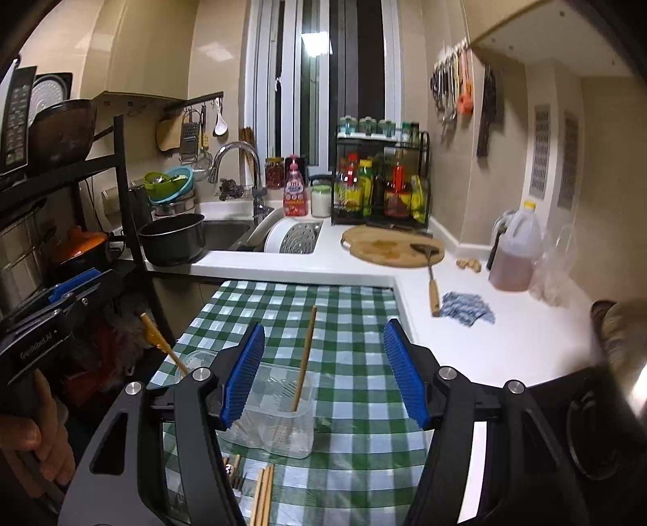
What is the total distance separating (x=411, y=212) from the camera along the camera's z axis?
37.65 inches

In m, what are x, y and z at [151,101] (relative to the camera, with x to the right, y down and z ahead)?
(-0.822, -0.783, 0.779)

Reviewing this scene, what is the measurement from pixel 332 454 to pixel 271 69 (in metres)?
1.475

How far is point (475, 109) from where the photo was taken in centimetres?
49.8

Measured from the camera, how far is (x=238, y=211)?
3.884ft

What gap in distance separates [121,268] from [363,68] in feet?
4.343

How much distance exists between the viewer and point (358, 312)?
0.567 meters

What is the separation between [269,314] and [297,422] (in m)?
0.361

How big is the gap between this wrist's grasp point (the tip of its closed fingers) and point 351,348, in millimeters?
361

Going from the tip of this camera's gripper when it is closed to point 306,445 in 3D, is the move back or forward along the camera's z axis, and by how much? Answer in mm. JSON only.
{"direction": "forward", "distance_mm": 118}

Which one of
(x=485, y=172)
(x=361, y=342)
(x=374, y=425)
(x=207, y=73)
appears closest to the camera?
(x=374, y=425)

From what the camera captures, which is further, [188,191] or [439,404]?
[188,191]

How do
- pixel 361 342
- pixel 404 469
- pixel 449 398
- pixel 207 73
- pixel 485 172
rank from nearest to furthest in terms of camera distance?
pixel 449 398
pixel 404 469
pixel 361 342
pixel 485 172
pixel 207 73

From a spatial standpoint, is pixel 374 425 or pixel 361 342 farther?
pixel 361 342

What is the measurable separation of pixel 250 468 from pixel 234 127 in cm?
125.7

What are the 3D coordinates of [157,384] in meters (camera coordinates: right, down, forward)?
(-0.306, 0.221, 0.345)

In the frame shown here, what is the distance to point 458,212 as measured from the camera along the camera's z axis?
26.97 inches

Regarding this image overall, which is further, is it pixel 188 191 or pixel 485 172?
pixel 188 191

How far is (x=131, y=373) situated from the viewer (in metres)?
0.652

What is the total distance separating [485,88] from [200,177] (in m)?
1.246

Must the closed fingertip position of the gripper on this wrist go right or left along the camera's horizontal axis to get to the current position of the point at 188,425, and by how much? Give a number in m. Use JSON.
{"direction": "left", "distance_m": 0.039}

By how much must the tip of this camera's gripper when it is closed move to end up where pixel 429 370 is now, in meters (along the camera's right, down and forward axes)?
(0.038, 0.003, -0.049)

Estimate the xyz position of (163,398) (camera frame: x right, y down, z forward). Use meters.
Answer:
(-0.056, 0.047, 0.065)

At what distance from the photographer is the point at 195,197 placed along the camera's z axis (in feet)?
3.639

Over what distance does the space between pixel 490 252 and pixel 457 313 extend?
0.337m

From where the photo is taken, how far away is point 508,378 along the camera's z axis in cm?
29.7

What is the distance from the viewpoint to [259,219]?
1043 millimetres
